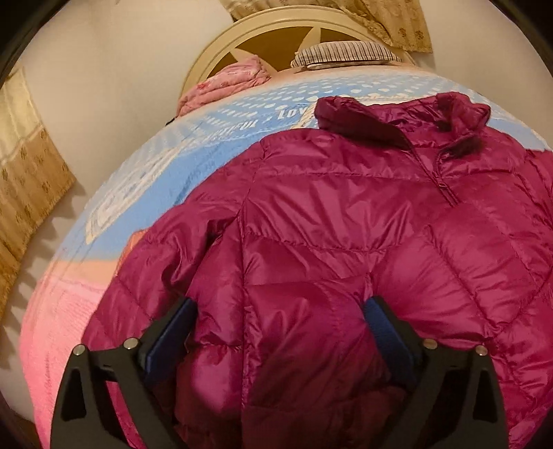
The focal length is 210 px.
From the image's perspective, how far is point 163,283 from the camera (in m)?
0.11

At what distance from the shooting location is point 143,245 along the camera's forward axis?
0.15m

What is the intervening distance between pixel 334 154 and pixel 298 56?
117.5 cm

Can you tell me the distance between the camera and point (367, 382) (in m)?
0.07

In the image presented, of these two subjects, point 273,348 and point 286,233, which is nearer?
point 273,348

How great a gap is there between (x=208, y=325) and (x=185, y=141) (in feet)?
1.73

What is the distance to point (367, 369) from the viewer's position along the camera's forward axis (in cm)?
7.2

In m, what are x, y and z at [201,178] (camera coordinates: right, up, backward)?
(-0.102, 0.081, -0.269)

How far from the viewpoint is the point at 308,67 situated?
89.3cm

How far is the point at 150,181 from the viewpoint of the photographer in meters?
0.36

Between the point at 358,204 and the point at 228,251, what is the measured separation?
0.08 meters

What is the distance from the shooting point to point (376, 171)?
0.475ft

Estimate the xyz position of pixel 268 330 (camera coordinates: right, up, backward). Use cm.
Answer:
(-0.4, -3.8, -8.3)

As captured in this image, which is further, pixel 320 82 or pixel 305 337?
pixel 320 82

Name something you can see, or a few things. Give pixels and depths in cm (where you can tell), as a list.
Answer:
- striped pillow (345, 53)
- cream headboard (276, 31)
- folded pink quilt (225, 86): 92.3 cm

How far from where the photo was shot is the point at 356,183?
137 millimetres

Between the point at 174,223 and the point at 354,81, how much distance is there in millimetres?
640

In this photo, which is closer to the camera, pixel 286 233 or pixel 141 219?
pixel 286 233
